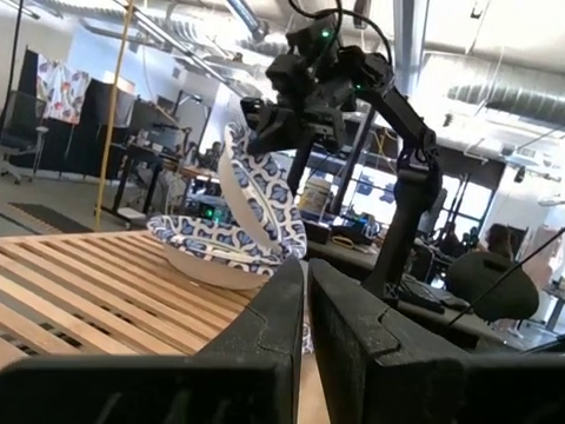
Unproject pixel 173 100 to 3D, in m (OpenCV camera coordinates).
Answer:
(-1.410, -1.436, 4.880)

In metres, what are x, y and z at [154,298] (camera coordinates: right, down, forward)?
(-0.118, 0.080, 0.346)

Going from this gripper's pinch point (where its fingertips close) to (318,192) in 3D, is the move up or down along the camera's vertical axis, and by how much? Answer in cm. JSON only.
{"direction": "up", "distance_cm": 9.4}

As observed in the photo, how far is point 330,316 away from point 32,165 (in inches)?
217.14

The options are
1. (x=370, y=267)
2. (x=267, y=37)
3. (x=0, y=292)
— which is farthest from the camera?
(x=267, y=37)

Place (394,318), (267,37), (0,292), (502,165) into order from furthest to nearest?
(502,165), (267,37), (0,292), (394,318)

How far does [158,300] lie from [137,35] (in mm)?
5225

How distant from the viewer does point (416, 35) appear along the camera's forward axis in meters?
3.028

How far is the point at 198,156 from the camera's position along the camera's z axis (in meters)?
4.650

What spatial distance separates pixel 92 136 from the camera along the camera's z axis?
503.4 centimetres

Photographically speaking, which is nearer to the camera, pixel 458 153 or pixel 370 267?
pixel 370 267

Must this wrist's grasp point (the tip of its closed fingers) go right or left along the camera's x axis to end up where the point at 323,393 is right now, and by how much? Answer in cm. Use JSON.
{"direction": "right", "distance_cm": 5.9}

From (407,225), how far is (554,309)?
5114 mm

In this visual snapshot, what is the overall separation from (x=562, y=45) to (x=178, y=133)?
3781mm

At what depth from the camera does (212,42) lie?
438.8 cm

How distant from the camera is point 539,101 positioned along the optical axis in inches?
139.50

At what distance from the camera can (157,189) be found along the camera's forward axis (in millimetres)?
4366

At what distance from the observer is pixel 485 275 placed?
5.563ft

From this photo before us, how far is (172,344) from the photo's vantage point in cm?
27.8

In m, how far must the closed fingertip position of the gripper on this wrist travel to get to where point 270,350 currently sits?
0.052

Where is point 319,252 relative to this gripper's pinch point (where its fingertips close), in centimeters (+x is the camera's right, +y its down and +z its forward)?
(10.5, 10.4, 106.1)

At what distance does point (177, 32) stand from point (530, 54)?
11.973 feet

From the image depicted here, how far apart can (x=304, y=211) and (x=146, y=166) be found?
333.4 cm

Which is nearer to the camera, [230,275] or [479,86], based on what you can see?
[230,275]

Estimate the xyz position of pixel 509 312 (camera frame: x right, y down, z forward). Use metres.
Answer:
(0.948, 0.422, 1.605)

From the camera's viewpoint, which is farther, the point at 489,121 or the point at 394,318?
the point at 489,121

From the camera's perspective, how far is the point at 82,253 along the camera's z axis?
1.276 ft
